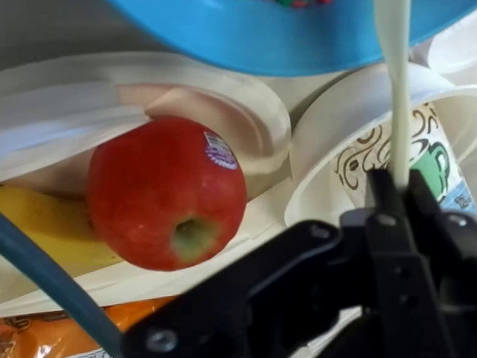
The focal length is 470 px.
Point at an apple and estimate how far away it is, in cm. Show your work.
Position in the image: (166, 179)
Edge pixels: (94, 229), (237, 163)
Apparent size = sqrt((237 - 94)**2 + (229 - 163)**2) = 157 px
True size ~ 7.2 cm
Distance from the camera = focal length * true size / apparent size = 470 * 7.2 / 157 = 21.6 cm
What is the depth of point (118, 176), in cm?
21.2
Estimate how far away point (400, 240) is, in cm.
12.0
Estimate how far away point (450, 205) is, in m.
0.268
